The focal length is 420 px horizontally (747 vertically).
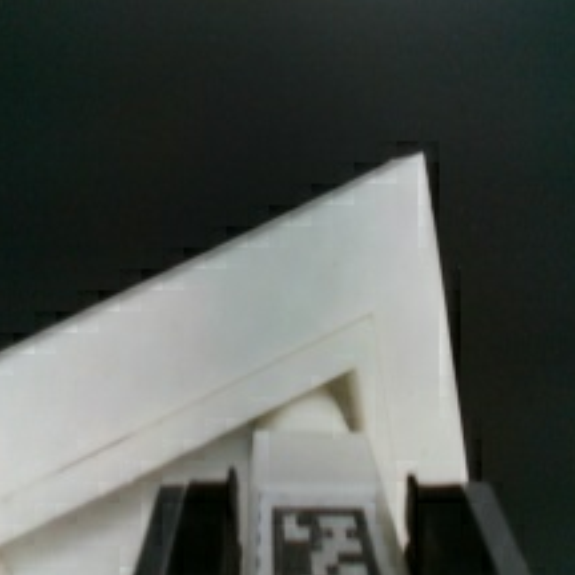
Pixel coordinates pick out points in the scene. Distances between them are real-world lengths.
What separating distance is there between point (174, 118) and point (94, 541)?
82mm

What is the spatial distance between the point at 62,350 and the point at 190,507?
54mm

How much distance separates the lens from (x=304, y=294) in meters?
0.114

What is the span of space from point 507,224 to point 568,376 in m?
0.040

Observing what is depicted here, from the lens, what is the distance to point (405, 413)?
0.388 feet

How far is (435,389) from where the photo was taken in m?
0.118

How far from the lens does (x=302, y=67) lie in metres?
0.138

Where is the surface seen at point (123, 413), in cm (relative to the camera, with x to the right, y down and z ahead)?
(-4.3, 1.9, 11.3)

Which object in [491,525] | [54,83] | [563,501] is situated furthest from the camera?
[563,501]

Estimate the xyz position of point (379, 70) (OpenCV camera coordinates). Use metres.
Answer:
(0.031, -0.041, 0.140)

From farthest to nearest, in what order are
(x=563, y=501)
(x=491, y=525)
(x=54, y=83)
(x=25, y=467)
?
1. (x=563, y=501)
2. (x=54, y=83)
3. (x=25, y=467)
4. (x=491, y=525)

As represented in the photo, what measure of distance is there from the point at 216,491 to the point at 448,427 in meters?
0.071

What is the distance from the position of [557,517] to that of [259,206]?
12.8cm

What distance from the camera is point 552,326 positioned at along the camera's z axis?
15.0 centimetres

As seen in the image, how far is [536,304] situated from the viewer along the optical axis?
149mm

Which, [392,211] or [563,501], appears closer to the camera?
[392,211]

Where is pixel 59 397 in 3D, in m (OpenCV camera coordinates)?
(-0.059, 0.016, 0.112)

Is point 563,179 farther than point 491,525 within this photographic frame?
Yes

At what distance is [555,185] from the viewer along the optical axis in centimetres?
14.6

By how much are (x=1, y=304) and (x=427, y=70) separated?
0.476 feet

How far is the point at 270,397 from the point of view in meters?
0.115

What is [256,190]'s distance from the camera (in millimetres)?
139
